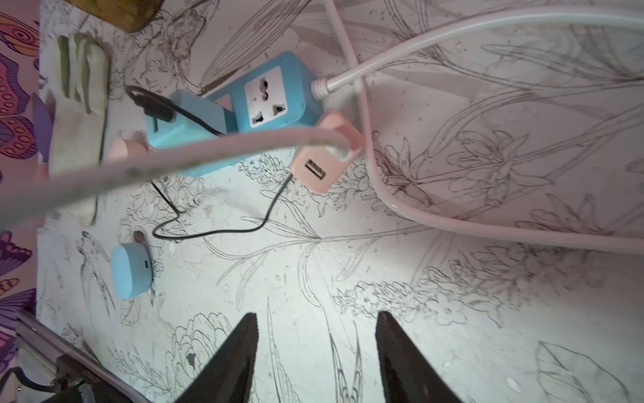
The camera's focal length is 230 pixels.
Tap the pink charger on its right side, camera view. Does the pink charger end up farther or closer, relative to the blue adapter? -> closer
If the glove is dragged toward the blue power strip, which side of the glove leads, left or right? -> right
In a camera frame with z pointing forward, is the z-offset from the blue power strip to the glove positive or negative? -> positive
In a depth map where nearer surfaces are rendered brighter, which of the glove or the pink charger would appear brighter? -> the pink charger
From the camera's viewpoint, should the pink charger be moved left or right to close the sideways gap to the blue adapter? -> left
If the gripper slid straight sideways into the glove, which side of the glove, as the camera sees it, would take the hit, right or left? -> right
